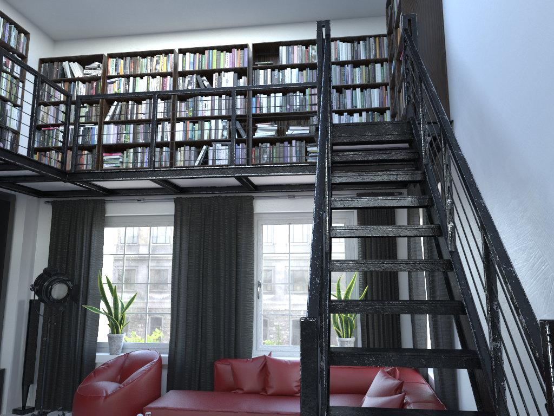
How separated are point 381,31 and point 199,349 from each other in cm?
419

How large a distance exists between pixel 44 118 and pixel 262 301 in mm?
3454

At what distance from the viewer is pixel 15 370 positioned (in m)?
5.41

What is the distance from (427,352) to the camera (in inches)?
69.2

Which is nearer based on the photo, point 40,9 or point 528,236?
point 528,236

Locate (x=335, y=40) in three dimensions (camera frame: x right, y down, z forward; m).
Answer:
(0.67, -1.70, 5.50)

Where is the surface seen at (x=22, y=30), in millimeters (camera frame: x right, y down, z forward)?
(-2807, -1742, 5287)

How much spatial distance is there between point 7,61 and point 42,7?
891 mm

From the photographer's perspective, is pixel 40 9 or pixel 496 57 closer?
pixel 496 57

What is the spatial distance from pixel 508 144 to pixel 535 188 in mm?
356

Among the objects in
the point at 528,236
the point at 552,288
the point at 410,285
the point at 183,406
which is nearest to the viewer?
the point at 552,288

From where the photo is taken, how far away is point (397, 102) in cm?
410

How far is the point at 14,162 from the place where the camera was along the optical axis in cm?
411

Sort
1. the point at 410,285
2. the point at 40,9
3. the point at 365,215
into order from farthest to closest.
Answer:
the point at 40,9 > the point at 365,215 > the point at 410,285

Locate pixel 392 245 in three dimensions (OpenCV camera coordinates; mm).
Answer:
(1235, 608, 5127)

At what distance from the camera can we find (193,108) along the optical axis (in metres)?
5.57

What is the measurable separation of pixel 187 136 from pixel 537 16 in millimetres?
4213

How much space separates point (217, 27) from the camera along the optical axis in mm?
5988

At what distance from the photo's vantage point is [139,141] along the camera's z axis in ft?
18.4

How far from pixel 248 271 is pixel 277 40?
279cm

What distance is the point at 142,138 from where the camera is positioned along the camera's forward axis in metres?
5.61

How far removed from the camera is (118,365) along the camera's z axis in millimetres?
5037

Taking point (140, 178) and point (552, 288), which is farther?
point (140, 178)
